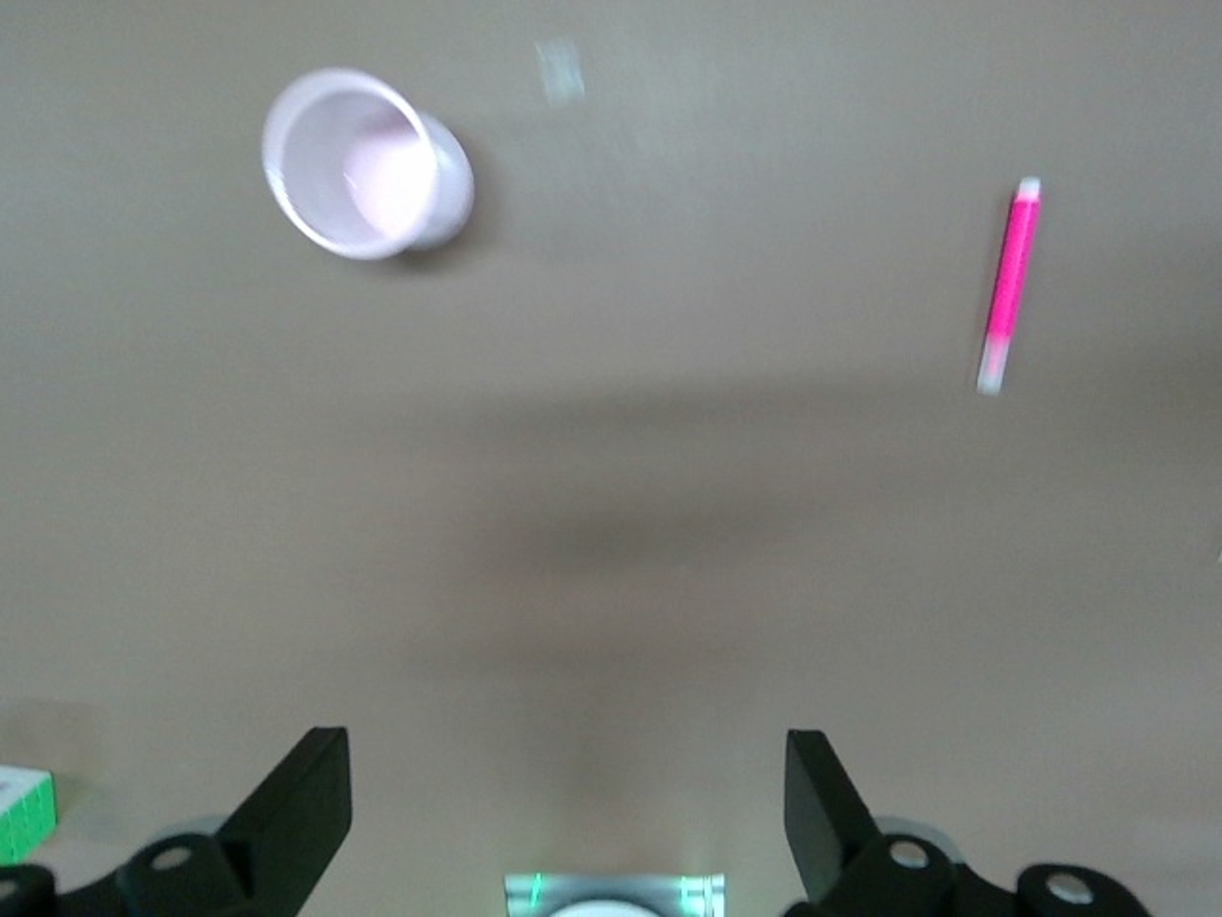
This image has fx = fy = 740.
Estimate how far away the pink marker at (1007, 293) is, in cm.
46.2
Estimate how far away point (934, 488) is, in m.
0.525
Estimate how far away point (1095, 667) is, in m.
0.562
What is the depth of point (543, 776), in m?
0.615
